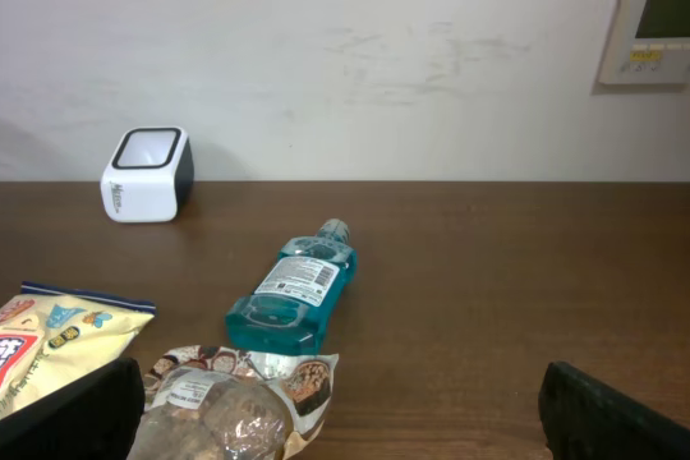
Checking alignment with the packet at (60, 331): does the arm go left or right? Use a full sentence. Aligning the TCP with the packet at (60, 331) requires a shift to the left.
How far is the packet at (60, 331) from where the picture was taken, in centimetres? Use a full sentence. The camera is separated from the packet at (60, 331) by 29.8 cm.
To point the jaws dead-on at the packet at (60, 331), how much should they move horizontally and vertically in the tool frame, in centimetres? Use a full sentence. In the end effector's frame, pointing the fingers straight at the packet at (60, 331) calls for a shift of 20.4 cm to the left and 12.1 cm down.
